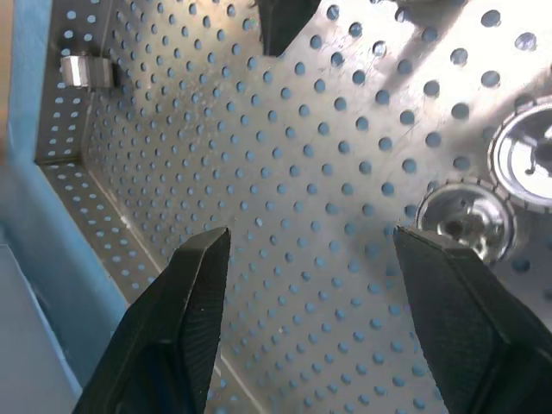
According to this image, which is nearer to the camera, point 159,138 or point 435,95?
point 435,95

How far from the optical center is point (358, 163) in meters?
0.166

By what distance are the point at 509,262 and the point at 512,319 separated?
93 millimetres

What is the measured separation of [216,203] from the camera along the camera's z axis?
0.235 meters

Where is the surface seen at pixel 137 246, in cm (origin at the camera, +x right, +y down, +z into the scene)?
(-12.6, 3.5, 30.4)

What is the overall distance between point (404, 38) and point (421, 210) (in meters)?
0.074

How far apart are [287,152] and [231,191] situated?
55 mm

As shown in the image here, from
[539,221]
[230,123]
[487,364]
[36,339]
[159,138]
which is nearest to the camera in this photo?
[487,364]

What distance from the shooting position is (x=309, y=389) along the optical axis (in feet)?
0.733

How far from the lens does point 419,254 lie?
0.295 ft

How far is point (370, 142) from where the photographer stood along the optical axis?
0.161 meters

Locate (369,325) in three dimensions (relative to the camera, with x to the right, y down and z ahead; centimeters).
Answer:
(5.0, 6.4, 18.4)

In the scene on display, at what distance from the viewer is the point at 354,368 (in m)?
0.197

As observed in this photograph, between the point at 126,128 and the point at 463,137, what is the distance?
0.828 ft

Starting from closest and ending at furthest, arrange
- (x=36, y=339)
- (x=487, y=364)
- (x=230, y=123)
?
1. (x=487, y=364)
2. (x=230, y=123)
3. (x=36, y=339)

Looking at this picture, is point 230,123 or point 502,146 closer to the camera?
point 502,146

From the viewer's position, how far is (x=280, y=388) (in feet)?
0.786

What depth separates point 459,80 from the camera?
134 millimetres

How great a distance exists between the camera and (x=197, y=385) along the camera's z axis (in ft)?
0.227

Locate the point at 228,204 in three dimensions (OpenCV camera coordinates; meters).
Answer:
(-0.033, -0.002, 0.228)

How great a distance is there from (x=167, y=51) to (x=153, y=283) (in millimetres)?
205

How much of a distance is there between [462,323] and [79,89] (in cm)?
32.7

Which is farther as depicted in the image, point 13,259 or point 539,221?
point 13,259
